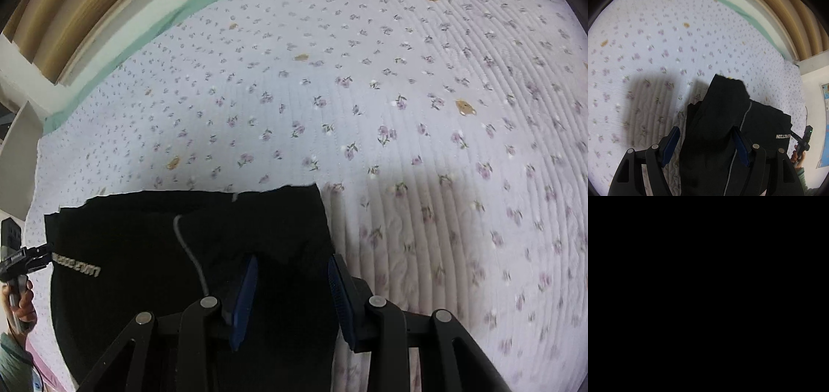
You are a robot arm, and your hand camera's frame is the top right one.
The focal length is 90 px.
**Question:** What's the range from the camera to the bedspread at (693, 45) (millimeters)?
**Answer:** about 184 millimeters

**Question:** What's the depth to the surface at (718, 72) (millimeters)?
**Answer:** about 210 millimeters

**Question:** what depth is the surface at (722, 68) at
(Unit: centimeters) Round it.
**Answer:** about 22 centimeters

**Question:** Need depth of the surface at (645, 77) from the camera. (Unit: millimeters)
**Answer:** about 127 millimeters

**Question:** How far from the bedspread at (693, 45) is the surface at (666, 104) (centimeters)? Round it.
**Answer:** about 15 centimeters

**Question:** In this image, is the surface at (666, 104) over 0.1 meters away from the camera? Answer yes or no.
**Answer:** yes

